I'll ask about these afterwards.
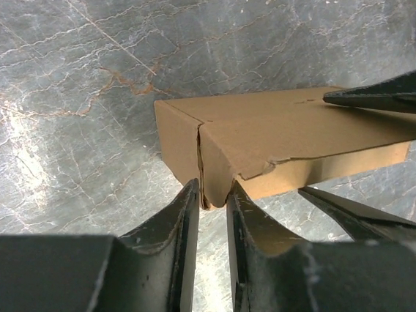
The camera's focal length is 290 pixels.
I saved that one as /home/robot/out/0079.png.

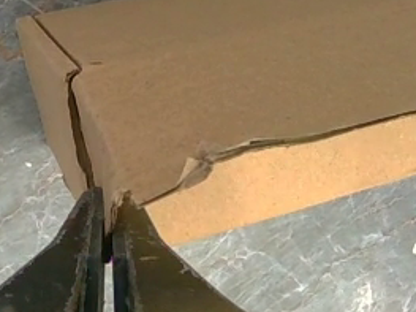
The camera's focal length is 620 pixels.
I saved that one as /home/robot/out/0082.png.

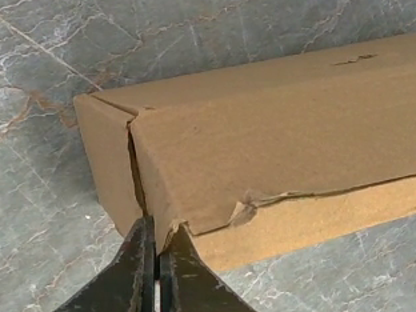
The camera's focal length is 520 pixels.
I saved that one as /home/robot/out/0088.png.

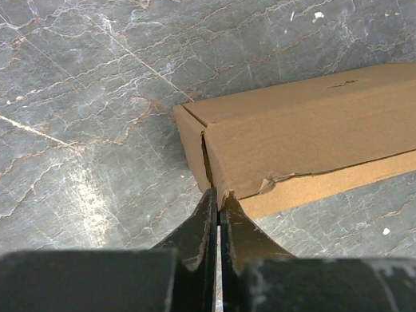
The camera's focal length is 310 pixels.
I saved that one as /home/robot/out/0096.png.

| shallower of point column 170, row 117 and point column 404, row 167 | point column 404, row 167 |
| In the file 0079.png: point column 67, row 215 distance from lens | 22 cm |
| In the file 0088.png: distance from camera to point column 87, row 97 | 21 cm |
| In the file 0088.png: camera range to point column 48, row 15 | 22 cm |
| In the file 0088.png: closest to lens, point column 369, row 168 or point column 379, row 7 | point column 369, row 168 |
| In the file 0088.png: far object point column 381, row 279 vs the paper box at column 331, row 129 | point column 381, row 279 |
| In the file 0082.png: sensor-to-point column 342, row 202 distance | 30 cm |
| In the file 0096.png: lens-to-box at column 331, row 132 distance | 17 cm |
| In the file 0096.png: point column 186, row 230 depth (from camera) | 10 cm |
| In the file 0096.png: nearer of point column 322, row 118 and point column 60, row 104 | point column 322, row 118 |
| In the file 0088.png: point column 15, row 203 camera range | 22 cm |
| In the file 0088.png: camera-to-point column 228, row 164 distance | 14 cm |
